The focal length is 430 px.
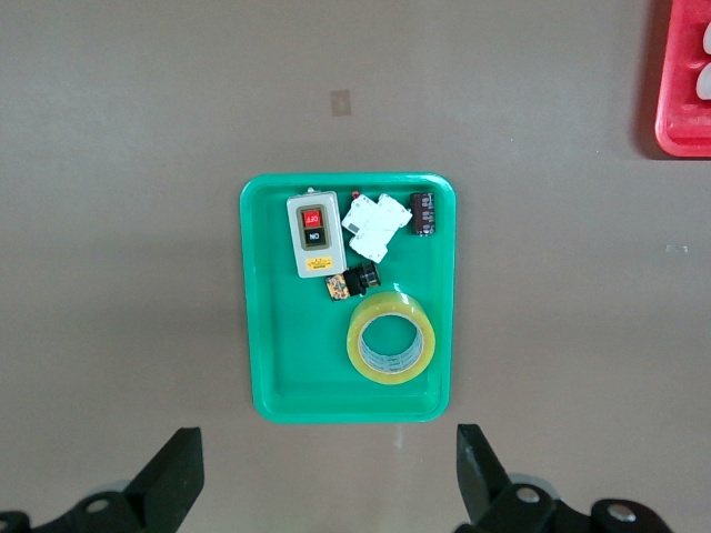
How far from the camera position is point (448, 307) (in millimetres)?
551

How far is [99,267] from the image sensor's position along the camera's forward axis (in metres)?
0.567

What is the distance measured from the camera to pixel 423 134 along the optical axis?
53.1 cm

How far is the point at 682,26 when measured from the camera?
0.501 meters

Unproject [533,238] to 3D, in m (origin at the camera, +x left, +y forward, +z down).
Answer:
(-0.228, 0.559, -0.043)

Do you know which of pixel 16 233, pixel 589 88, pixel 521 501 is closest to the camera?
pixel 521 501

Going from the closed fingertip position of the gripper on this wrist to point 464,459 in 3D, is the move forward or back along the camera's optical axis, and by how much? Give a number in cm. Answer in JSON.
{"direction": "back", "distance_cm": 2.8}

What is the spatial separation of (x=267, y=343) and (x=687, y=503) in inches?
26.44

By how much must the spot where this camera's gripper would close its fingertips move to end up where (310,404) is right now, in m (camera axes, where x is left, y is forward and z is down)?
(0.057, 0.432, 0.123)

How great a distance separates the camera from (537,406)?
612 millimetres

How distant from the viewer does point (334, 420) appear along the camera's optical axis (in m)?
0.587

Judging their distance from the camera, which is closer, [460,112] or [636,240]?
[460,112]

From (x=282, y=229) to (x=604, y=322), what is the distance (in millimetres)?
452

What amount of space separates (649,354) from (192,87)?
2.294 feet

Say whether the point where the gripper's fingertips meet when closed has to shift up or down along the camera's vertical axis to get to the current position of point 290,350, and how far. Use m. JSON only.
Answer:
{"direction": "down", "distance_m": 0.046}

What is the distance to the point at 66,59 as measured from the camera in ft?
1.678

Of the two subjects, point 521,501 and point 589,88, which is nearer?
point 521,501

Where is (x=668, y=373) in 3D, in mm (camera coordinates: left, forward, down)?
(-436, 601, 144)

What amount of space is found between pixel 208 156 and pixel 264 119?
0.278ft

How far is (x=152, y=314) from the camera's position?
581mm

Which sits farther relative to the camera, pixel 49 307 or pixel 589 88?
pixel 49 307

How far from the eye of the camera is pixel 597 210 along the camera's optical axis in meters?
0.551

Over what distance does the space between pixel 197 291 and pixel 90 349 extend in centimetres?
17.7

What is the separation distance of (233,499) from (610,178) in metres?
0.695

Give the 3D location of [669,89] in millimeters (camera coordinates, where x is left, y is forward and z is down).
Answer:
(-369, 507, -216)

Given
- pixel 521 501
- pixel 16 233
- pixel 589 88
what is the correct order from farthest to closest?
pixel 16 233
pixel 589 88
pixel 521 501

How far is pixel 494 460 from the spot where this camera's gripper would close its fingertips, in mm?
65
